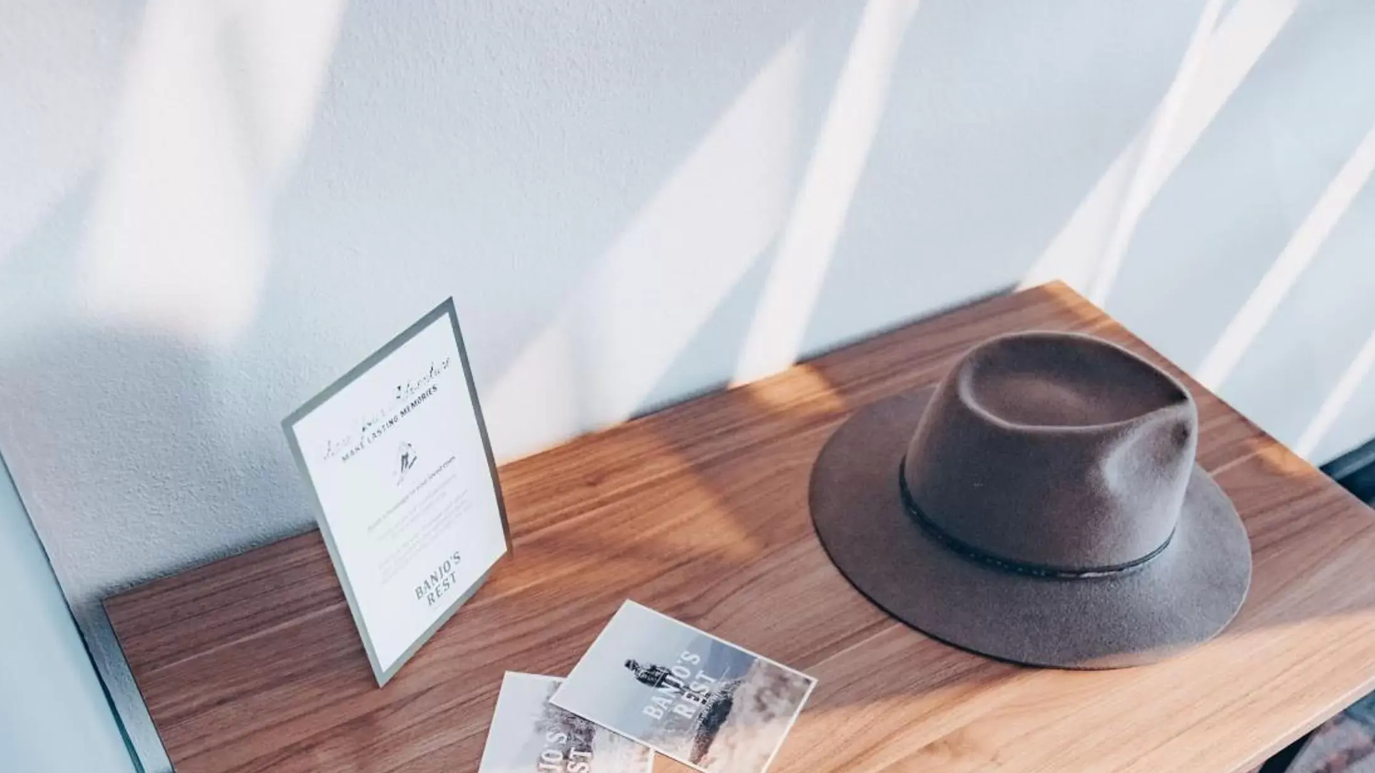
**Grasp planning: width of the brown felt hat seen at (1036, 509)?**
12.4 in

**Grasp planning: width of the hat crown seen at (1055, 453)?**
6.4 in

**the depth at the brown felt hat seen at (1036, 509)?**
39.9 in

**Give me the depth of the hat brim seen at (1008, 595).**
41.2 in

